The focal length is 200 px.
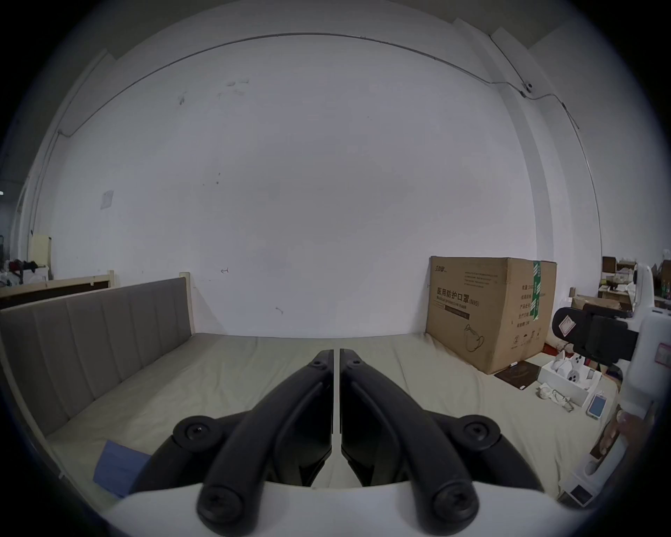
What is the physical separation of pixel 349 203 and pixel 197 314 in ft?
3.82

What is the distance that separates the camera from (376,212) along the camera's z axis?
1133 millimetres

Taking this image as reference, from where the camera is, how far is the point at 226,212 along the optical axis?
103.8 centimetres

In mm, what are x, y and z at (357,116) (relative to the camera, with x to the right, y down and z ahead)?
(146, -1037, 1083)

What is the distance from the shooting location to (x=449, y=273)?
0.98 m

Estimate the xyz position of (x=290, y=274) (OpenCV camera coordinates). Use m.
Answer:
(-0.252, 0.027, 1.100)

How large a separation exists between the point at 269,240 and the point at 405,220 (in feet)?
2.69

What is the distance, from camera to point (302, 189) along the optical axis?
1.08 meters

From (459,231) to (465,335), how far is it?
742mm

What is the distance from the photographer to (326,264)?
111.9 centimetres

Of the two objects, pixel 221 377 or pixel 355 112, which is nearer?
pixel 221 377

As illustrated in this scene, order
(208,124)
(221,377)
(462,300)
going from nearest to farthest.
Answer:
(221,377) < (462,300) < (208,124)

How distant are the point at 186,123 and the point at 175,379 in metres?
1.66

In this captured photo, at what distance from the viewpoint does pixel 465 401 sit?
0.47 m

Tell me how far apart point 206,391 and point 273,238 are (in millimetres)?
834

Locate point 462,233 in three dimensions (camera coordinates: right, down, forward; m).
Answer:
(0.888, -0.251, 1.204)

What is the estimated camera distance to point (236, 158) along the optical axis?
1022mm

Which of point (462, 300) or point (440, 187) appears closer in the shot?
point (462, 300)

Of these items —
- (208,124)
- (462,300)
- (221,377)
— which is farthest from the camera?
(208,124)

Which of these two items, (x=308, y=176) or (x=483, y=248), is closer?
(x=308, y=176)

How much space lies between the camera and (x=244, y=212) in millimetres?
1051

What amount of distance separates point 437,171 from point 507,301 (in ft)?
3.23

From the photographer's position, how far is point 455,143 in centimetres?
115.8
